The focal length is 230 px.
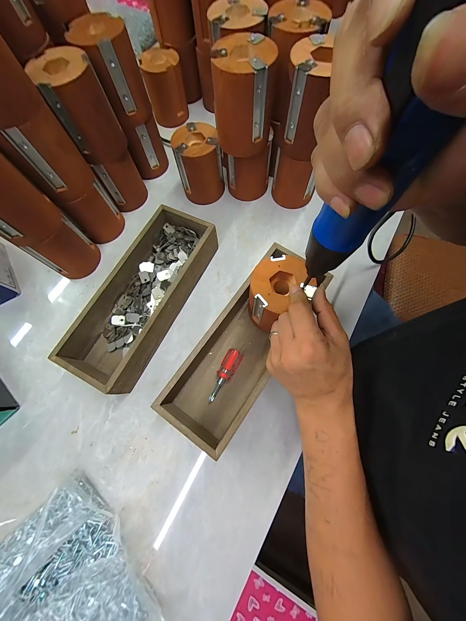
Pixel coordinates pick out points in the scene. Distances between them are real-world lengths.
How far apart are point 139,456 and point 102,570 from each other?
11.6cm

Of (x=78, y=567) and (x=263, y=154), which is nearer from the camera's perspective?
(x=78, y=567)

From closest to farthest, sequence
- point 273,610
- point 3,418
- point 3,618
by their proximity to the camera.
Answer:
point 3,618 < point 3,418 < point 273,610

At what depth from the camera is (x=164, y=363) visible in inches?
14.32

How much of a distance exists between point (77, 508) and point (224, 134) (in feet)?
1.758

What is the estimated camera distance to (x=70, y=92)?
27.8 cm

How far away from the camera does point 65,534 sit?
26.9cm

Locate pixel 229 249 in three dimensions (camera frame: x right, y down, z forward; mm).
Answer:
(-7, -111, 418)

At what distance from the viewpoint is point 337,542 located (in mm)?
205

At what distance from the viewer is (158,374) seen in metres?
0.358

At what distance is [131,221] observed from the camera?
44.8cm

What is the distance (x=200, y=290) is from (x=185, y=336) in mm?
85

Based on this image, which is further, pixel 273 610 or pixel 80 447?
pixel 273 610

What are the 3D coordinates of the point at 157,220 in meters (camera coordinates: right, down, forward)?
(-0.123, -0.147, 0.378)

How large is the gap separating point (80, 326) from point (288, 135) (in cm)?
40.4

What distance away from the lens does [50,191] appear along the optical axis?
1.048 feet

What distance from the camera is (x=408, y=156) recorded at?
101mm

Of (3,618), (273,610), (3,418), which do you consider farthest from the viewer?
(273,610)

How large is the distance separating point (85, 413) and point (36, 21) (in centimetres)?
53.0

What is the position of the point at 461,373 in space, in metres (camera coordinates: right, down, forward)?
(0.178, 0.049, 0.179)

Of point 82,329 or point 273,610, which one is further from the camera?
point 273,610

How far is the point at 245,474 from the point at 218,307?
0.791ft

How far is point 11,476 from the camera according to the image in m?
0.320
